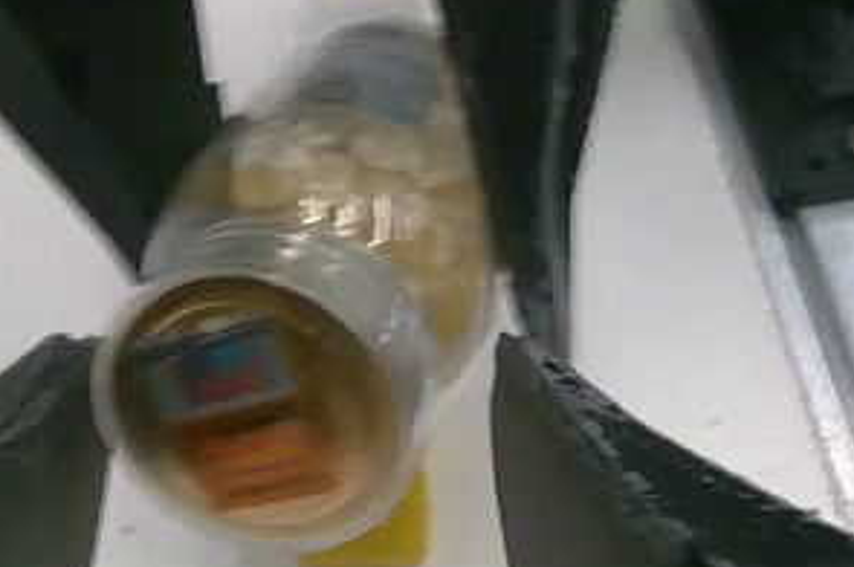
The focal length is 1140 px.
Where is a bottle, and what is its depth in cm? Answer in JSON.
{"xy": [308, 310], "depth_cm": 12.9}
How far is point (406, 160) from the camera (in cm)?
15.7
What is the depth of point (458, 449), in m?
0.354
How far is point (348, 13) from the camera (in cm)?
43.9
